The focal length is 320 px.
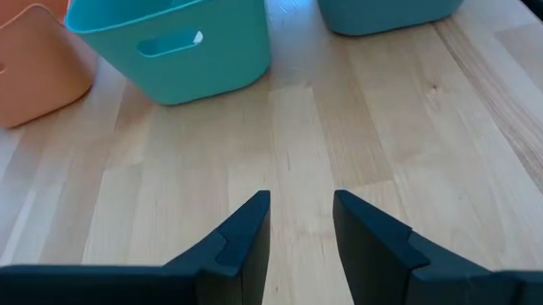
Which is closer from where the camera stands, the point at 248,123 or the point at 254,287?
the point at 254,287

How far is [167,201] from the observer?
11.89 inches

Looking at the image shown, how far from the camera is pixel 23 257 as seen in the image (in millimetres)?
307

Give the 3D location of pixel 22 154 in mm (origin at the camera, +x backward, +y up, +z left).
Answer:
(-392, -3, 313)

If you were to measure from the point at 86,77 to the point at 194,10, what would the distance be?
245 mm

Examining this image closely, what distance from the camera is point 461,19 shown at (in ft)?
1.107

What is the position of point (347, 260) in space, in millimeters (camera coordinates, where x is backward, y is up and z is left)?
(-93, -32, -22)

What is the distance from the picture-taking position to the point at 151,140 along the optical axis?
0.351 metres

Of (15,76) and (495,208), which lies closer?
(495,208)

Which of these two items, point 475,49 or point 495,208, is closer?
point 495,208

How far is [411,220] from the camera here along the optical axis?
0.240 m

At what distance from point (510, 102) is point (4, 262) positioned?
49.8 centimetres

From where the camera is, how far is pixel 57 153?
377 millimetres

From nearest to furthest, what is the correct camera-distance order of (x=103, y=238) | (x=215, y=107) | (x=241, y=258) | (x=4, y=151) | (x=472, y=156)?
1. (x=241, y=258)
2. (x=472, y=156)
3. (x=103, y=238)
4. (x=215, y=107)
5. (x=4, y=151)

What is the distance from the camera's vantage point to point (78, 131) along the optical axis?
0.390m

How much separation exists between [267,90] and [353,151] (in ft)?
0.400

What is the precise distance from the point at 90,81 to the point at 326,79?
1.055 feet

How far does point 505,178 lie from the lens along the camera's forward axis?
24.0 centimetres

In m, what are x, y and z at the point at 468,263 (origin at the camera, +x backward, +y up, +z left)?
(-0.061, -0.022, -0.038)

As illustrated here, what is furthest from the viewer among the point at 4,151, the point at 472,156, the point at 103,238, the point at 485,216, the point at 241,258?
the point at 4,151

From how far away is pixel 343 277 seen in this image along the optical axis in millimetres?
231

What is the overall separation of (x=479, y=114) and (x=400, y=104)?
6.6 cm

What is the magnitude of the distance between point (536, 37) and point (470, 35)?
0.185ft
